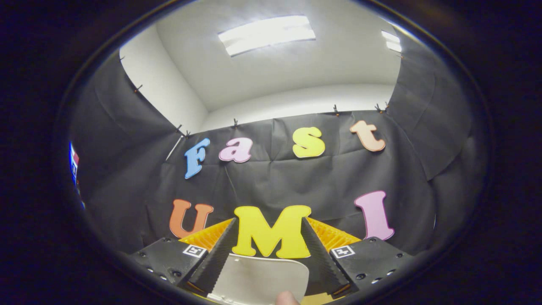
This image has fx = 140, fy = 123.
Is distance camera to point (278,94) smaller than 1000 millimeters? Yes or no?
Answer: no
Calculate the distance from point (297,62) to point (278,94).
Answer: About 649 millimeters, straight-line.
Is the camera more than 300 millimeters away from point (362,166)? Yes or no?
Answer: yes
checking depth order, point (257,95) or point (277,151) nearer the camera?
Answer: It looks like point (277,151) is nearer.
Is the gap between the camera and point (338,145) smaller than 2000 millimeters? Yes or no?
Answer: yes
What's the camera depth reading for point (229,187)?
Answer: The depth is 667 millimeters.
